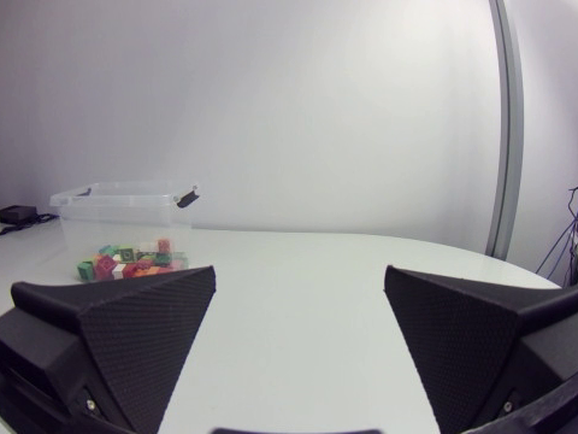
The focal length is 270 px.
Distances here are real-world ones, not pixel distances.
| direct distance the spot at (236, 353)–the spot at (241, 154) | 581mm. |
| sensor-to-spot at (379, 317) distance | 391mm. |
| the spot at (437, 183) camera range | 773mm. |
| the spot at (407, 254) depth from viewpoint | 627mm. |
| depth reading for the spot at (241, 154) | 771mm. |
| depth reading for the spot at (311, 385) | 266mm. |
| the spot at (389, 42) z distance from camera | 664mm. |
